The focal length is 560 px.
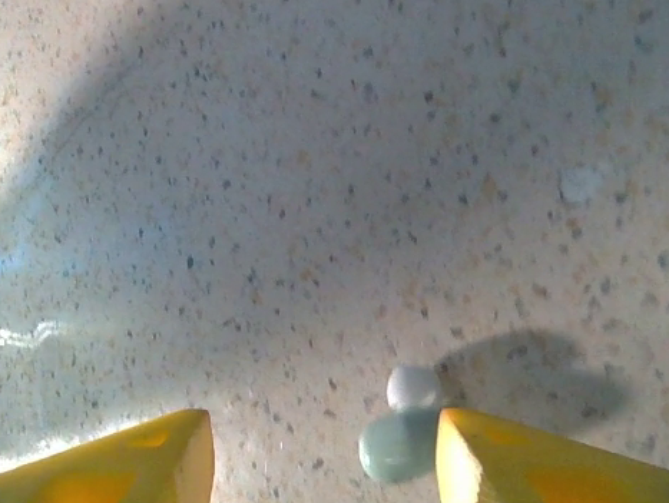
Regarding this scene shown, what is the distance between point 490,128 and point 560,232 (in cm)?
2.7

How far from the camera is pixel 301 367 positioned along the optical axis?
153 mm

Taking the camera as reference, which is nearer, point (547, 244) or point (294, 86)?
point (547, 244)

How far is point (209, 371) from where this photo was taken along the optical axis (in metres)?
0.17

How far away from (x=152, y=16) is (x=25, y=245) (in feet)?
0.39

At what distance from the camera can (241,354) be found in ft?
0.54

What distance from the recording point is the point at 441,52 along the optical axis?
5.13 inches

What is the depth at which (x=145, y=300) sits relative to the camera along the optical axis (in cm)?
19.1

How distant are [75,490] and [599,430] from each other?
0.09 metres

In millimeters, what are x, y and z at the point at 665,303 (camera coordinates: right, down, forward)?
(61, 9, 105)

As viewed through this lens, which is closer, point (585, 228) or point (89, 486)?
point (89, 486)

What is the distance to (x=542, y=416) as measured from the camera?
0.12 m

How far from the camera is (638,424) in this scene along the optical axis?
0.352 ft

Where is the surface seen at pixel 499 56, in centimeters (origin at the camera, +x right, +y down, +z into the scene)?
(3.6, -4.3, 12.3)

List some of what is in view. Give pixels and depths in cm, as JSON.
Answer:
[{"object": "loose earbud", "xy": [400, 436], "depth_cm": 12.4}]

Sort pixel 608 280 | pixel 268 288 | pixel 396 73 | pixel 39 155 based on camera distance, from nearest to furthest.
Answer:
1. pixel 608 280
2. pixel 396 73
3. pixel 268 288
4. pixel 39 155

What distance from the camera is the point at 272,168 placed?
0.16 meters
